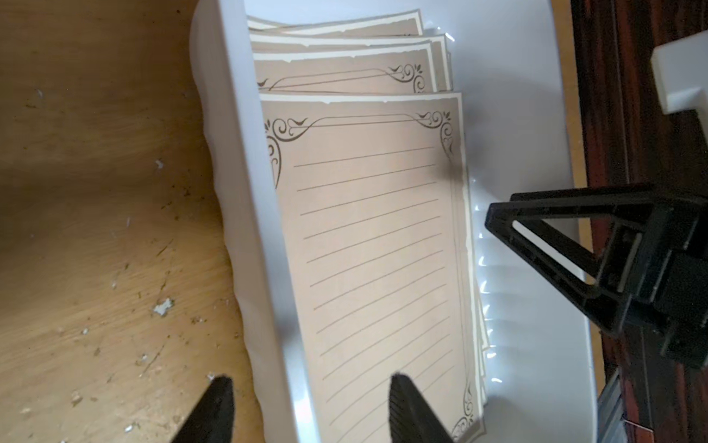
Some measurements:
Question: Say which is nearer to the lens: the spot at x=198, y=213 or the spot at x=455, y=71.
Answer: The spot at x=198, y=213.

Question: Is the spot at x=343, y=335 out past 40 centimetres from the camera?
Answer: No.

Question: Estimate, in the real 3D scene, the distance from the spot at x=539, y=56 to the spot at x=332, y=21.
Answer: About 14.4 centimetres.

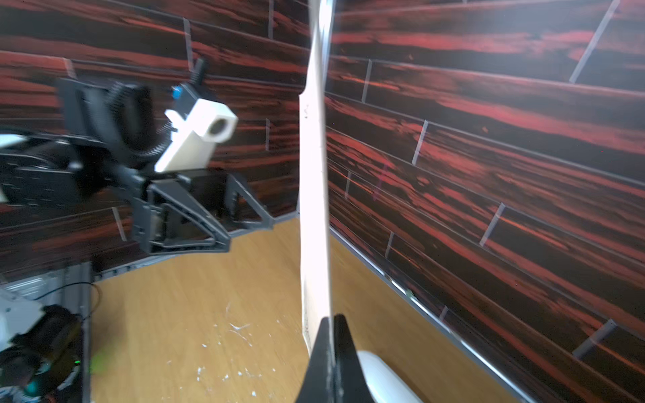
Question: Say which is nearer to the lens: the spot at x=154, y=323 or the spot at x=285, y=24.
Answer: The spot at x=154, y=323.

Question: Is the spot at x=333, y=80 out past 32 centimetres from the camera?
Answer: Yes.

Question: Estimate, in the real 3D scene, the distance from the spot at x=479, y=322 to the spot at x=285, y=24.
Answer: About 96.4 centimetres.

